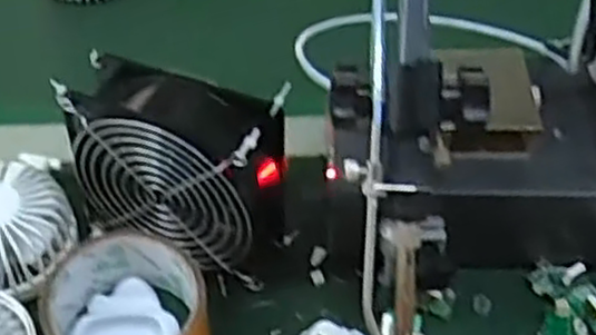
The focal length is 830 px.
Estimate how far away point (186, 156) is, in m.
0.455
